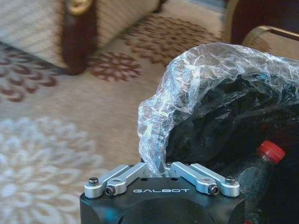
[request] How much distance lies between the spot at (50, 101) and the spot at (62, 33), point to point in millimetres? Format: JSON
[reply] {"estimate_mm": 221}
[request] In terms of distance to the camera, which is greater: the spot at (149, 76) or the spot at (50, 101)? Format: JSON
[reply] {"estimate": "spot at (149, 76)"}
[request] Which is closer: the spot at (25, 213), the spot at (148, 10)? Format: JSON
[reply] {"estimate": "spot at (25, 213)"}
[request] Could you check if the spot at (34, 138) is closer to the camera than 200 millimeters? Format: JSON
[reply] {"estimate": false}
